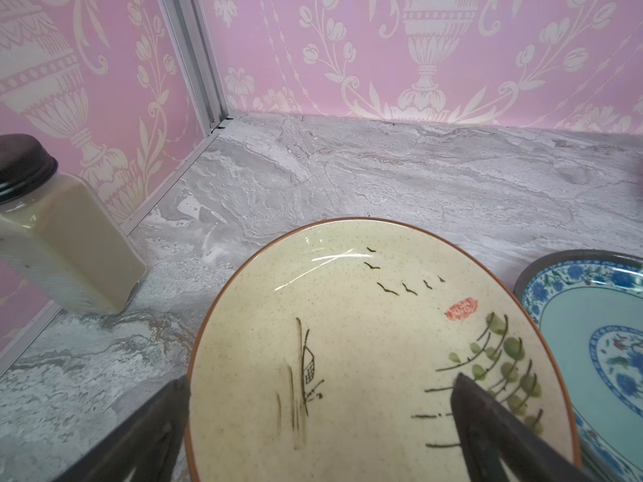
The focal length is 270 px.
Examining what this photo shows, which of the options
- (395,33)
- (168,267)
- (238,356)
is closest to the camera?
(238,356)

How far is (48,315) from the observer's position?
191 mm

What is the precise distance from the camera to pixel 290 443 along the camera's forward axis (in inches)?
5.27

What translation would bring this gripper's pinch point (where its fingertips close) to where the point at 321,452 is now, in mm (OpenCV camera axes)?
(1, 45, 37)

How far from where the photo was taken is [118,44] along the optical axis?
28.8 centimetres

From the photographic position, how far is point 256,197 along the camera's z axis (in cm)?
27.2

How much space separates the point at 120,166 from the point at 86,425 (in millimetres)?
259

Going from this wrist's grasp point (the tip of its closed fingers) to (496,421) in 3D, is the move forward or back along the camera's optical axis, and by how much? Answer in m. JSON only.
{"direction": "back", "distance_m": 0.023}

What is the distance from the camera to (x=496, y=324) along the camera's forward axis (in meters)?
0.155

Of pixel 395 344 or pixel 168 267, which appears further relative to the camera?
pixel 168 267

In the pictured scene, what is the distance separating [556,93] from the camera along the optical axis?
1.129ft

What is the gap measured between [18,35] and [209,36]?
226mm

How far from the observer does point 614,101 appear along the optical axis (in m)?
0.337

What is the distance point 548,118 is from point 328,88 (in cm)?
30.2

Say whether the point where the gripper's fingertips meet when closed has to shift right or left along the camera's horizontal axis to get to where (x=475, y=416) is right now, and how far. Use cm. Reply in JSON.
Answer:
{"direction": "right", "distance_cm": 4.7}

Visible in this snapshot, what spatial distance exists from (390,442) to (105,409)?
0.511 feet

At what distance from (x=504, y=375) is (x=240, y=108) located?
467 mm

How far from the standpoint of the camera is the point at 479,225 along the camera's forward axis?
0.238 metres

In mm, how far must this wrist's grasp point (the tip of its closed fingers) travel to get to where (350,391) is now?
63

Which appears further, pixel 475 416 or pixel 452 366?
pixel 452 366

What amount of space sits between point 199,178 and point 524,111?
42.6 centimetres

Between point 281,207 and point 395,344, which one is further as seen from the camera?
point 281,207

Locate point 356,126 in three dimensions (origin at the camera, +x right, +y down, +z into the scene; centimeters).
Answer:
(4.6, -14.4, 36.1)

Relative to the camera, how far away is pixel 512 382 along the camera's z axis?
0.457 feet

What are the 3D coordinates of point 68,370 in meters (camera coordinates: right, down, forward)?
(-0.156, 0.075, 0.167)

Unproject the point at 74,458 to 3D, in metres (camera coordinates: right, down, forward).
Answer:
(-0.126, 0.104, 0.139)

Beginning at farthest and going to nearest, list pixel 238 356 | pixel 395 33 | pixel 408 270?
pixel 395 33 → pixel 408 270 → pixel 238 356
